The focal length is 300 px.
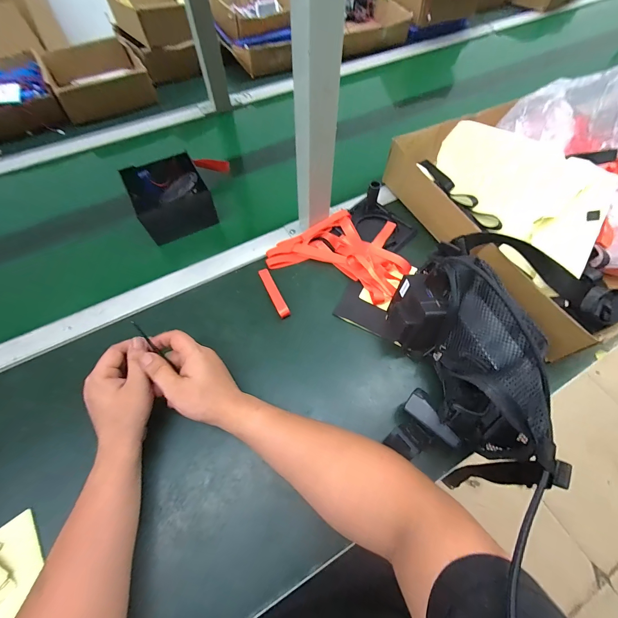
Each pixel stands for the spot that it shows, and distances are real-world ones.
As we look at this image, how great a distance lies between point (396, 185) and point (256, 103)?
481 mm

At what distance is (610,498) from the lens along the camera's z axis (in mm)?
982

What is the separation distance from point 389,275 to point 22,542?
1.829 ft

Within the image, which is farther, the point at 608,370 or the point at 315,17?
the point at 608,370

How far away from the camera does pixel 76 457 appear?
1.237ft

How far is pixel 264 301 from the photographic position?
45.3 centimetres

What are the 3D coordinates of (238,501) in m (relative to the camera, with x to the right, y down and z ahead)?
(-0.080, 0.219, 0.340)

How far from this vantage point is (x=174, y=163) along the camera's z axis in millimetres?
519

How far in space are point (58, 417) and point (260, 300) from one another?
31.0cm

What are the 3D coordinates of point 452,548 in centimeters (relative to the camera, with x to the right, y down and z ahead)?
(11.3, 18.9, 23.5)

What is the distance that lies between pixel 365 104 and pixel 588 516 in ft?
5.108

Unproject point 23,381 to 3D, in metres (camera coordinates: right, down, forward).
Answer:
(-0.388, 0.099, 0.405)

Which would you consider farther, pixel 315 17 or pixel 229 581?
pixel 229 581

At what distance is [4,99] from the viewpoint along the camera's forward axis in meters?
0.601

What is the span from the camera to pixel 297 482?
30.1cm

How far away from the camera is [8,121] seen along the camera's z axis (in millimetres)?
609

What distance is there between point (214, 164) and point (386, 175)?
0.325 metres

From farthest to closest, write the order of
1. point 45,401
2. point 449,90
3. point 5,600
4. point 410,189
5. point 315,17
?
1. point 449,90
2. point 410,189
3. point 45,401
4. point 5,600
5. point 315,17

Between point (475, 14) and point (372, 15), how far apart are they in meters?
0.315

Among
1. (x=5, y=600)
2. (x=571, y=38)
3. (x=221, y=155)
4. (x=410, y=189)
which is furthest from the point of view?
(x=571, y=38)

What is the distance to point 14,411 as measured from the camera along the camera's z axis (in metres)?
0.388

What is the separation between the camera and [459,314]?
0.373 meters

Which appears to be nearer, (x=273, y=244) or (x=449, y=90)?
(x=273, y=244)
